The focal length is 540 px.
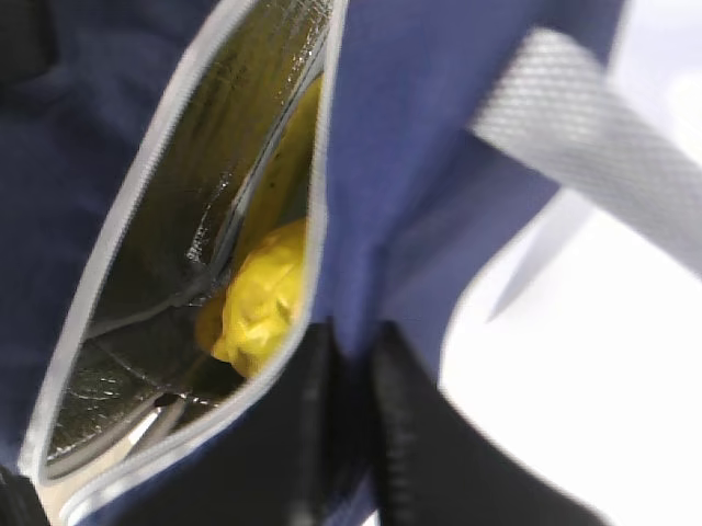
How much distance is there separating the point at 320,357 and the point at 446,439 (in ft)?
0.10

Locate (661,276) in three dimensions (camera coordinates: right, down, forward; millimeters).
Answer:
(146, 16, 256)

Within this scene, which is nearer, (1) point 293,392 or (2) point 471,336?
(1) point 293,392

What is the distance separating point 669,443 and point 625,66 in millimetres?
185

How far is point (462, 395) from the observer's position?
0.30 m

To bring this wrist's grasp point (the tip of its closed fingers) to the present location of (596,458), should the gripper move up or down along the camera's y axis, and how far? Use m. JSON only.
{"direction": "down", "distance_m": 0.078}

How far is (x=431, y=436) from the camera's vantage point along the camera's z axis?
7.5cm

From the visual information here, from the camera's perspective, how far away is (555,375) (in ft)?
0.90

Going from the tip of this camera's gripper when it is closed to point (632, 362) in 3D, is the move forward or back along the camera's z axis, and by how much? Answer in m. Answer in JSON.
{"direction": "forward", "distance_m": 0.137}

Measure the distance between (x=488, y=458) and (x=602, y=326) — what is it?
224mm

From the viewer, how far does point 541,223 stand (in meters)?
0.29

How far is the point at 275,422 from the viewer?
0.08 meters

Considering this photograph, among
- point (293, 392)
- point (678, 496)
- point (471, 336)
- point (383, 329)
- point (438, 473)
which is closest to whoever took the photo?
point (438, 473)

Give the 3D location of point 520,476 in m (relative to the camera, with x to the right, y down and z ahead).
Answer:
(0.020, 0.028, 0.065)

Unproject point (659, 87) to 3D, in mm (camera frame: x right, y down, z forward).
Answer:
(152, -77, 269)

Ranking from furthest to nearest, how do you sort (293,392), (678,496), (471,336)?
1. (471,336)
2. (678,496)
3. (293,392)

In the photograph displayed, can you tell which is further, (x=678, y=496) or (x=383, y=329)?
(x=678, y=496)

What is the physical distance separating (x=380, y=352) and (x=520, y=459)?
21.6cm

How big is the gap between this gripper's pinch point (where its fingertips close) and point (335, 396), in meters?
0.02

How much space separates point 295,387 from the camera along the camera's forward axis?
88mm

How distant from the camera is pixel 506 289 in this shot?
0.967 feet

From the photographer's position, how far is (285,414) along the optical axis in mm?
80

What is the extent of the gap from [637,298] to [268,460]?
0.794ft

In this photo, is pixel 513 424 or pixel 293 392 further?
pixel 513 424

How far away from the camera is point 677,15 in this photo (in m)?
0.27

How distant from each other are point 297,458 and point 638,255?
0.798 feet

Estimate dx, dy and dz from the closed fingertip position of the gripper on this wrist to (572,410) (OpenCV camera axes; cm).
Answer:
(10.9, 5.8, 14.8)
